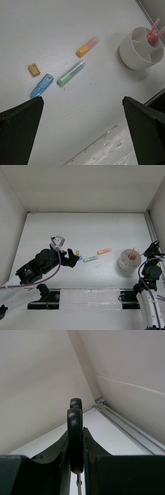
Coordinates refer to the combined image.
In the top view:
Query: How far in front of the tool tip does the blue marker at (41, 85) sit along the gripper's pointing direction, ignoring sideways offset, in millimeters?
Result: roughly 156 mm
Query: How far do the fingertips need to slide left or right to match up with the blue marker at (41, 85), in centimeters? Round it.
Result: left by 13 cm
